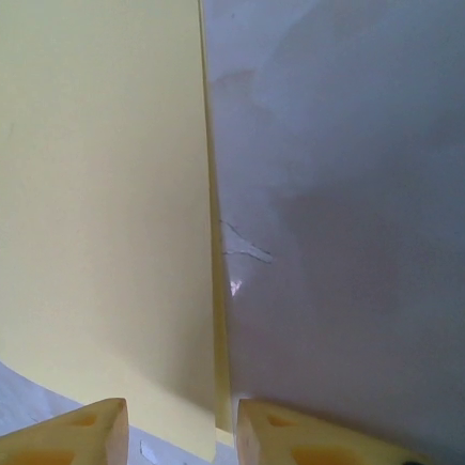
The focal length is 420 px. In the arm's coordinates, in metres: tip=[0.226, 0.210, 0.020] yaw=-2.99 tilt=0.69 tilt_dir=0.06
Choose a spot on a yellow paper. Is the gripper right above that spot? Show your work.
Yellow paper: pixel (77, 101)
Spot straight below the gripper: (210, 395)
Error right in the image ≈ -0.039 m
Error up in the image ≈ 0.066 m
Image right, in the arm's axes = (cos(yaw), sin(yaw)) = (cos(-2.99), sin(-2.99)) = (-0.989, -0.151)
Image up, in the arm's axes = (-sin(yaw), cos(yaw)) = (0.151, -0.989)
Move = error right × image right + error up × image up = -0.039 × (-0.989, -0.151) + 0.066 × (0.151, -0.989) = (0.049, -0.059) m
New position = tip + move = (0.226, 0.210) + (0.049, -0.059) = (0.275, 0.151) m
Length of the move = √(0.049² + (-0.059)²) = 0.077 m
Lined up (within 0.02 m)? 0.077 ≥ 0.02, so no
